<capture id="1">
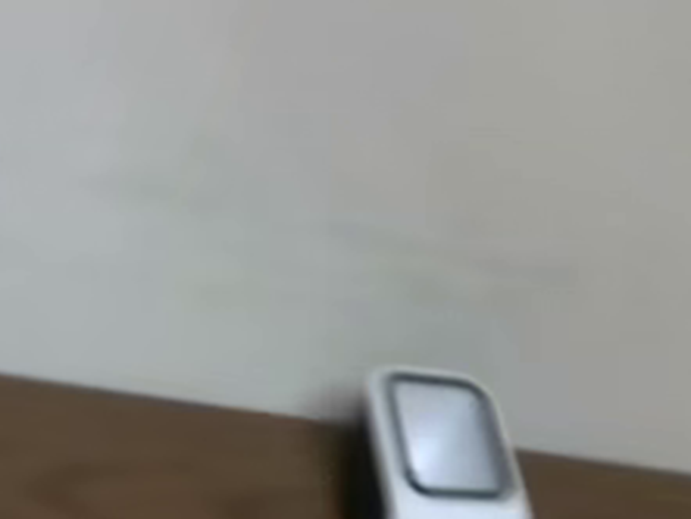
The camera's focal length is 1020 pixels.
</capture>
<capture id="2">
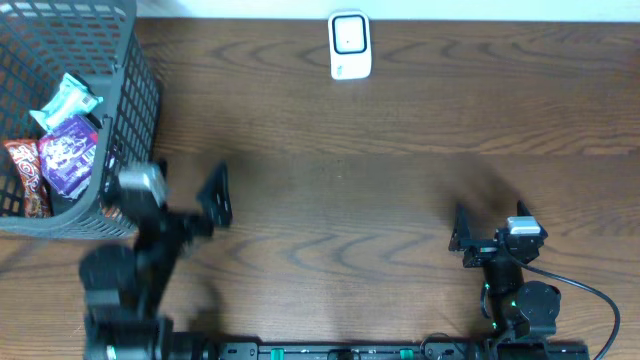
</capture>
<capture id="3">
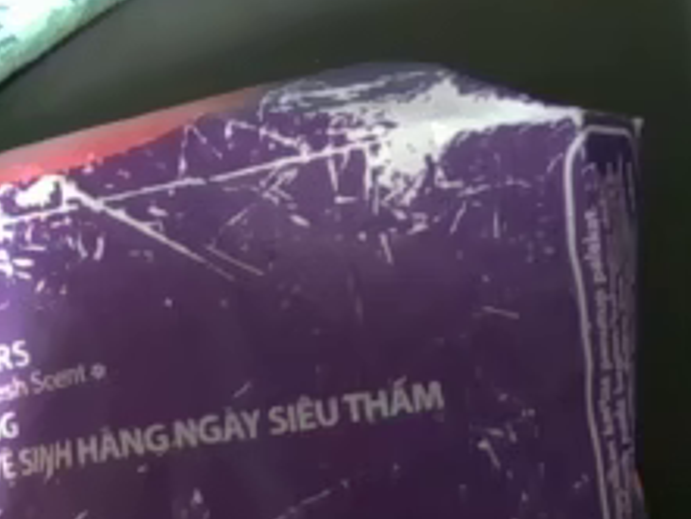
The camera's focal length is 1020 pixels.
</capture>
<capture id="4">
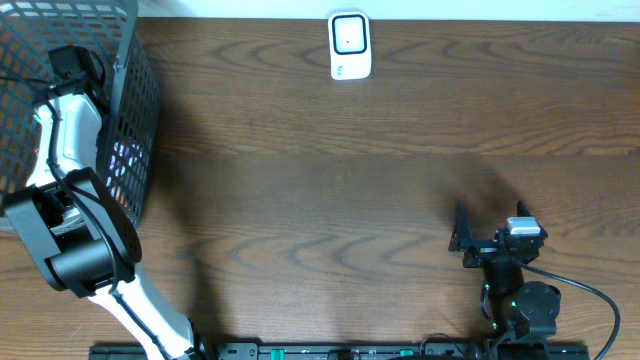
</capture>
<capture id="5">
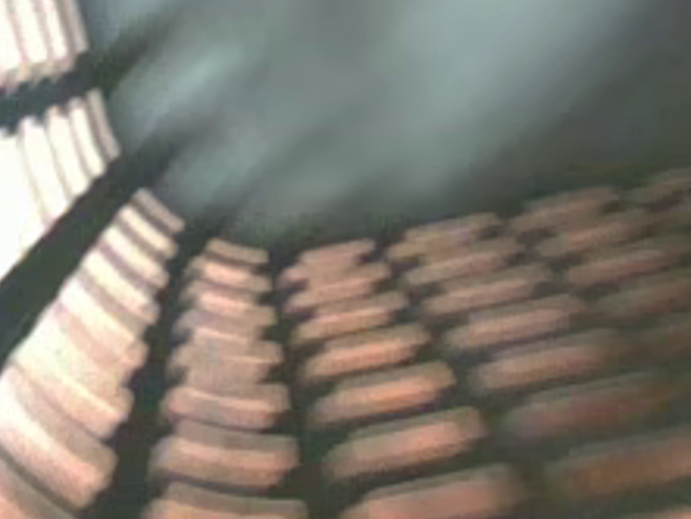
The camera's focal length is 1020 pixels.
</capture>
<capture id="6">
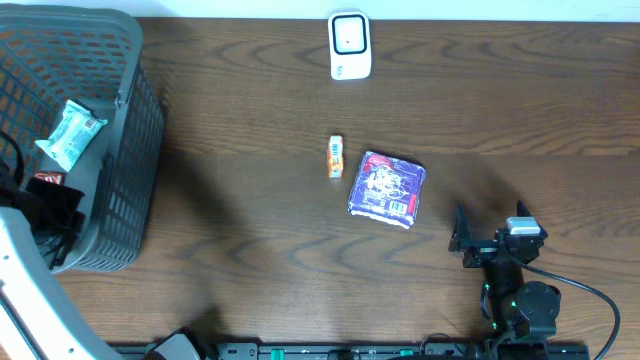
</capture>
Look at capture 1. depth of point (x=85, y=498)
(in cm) 55.2
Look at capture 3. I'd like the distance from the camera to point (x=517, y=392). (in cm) 7.9
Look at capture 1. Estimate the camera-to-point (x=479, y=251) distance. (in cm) 66.1
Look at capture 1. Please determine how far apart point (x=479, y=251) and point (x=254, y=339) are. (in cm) 15.4
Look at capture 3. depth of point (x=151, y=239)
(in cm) 8.2
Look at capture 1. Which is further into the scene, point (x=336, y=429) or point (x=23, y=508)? point (x=336, y=429)
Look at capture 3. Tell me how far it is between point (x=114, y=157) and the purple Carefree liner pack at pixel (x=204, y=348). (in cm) 1.8
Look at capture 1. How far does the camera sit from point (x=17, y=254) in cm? 59.2
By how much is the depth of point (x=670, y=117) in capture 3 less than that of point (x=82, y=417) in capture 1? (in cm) 48.5
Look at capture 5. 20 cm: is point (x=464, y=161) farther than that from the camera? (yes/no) Yes.
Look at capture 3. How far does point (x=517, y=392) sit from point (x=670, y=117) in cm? 6.1
